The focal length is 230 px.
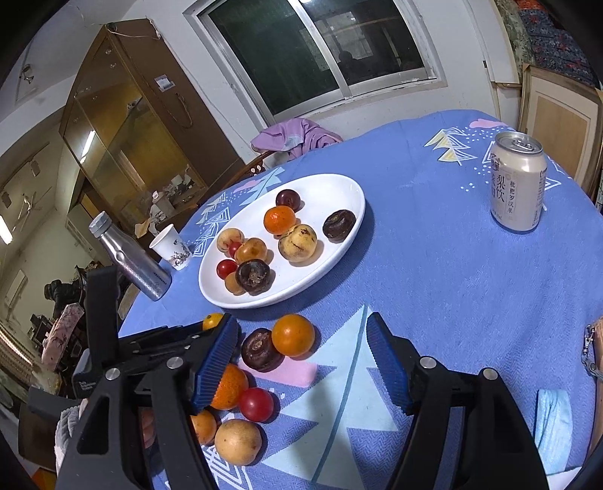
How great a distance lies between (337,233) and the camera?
0.828 ft

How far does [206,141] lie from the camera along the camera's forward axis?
117.6 centimetres

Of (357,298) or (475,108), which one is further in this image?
(475,108)

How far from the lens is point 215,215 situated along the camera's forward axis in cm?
56.2

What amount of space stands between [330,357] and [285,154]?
1303 mm

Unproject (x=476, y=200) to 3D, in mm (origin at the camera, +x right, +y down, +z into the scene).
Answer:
(211, -69, 218)

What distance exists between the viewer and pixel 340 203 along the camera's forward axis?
317mm

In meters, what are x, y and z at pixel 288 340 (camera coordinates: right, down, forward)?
(-0.012, 0.069, 0.183)

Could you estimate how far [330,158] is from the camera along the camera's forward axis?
46.6cm

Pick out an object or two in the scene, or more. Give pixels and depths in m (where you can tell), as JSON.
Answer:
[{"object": "orange fruit", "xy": [293, 334], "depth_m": 0.183}, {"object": "drink can", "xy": [516, 187]}]

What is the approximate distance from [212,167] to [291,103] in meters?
0.651

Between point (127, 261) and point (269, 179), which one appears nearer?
point (127, 261)

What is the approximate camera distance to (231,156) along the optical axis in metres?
1.378

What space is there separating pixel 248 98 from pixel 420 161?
135.3 centimetres

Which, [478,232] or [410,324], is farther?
[478,232]

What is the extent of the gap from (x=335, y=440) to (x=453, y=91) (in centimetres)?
144.9

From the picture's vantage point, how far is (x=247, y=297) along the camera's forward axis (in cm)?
27.1

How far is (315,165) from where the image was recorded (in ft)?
1.541
